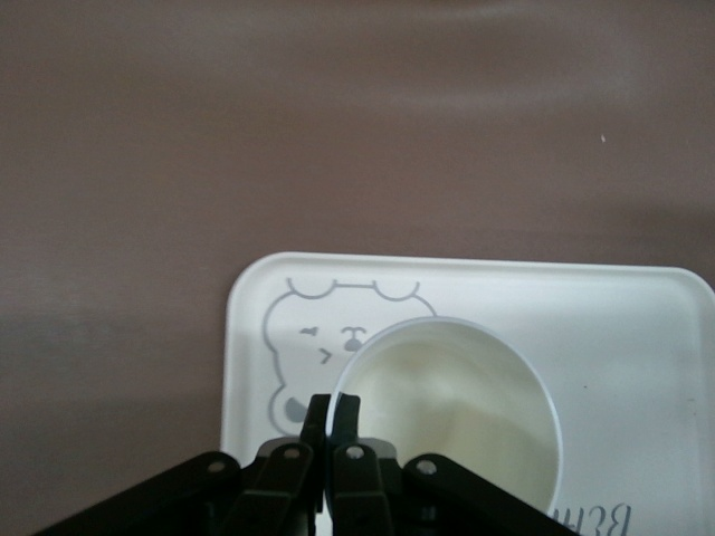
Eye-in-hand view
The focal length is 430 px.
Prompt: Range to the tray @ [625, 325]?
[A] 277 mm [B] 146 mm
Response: A

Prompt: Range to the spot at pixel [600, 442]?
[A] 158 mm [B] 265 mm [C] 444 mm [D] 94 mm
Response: B

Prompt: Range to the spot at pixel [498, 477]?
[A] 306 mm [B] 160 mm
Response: B

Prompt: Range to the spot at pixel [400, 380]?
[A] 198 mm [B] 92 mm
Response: A

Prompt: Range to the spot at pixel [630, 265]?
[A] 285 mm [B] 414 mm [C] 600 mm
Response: A

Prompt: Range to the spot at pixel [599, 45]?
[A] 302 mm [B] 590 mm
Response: A

